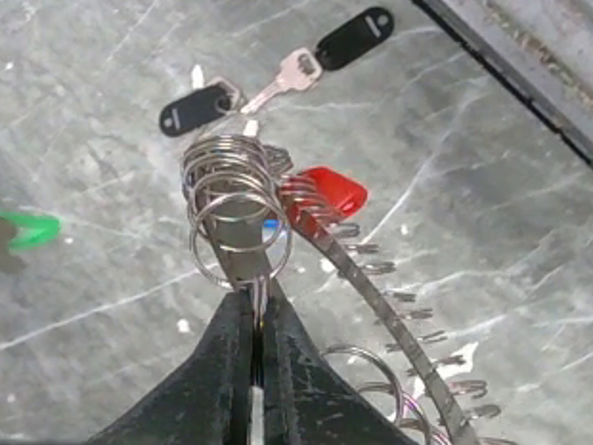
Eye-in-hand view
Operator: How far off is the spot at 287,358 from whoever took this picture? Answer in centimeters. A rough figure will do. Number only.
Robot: 11
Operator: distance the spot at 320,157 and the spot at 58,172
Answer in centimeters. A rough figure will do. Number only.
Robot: 18
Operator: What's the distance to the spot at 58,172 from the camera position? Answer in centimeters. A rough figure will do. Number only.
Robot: 48
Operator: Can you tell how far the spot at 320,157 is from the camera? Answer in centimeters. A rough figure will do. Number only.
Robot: 43
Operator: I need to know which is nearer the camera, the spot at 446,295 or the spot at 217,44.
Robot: spot at 446,295
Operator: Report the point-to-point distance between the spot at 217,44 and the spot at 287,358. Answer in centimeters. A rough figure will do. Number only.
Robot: 37
